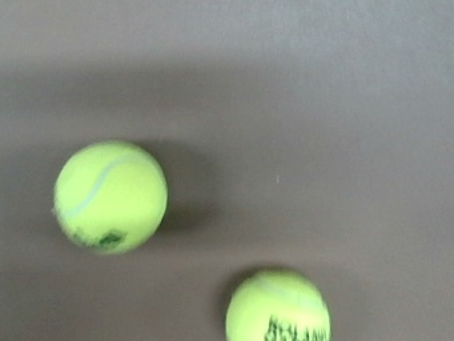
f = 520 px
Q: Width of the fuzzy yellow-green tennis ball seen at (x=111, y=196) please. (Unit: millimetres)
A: That'd be about 66 millimetres.
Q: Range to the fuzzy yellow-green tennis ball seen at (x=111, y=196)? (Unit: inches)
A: Around 11.7 inches.
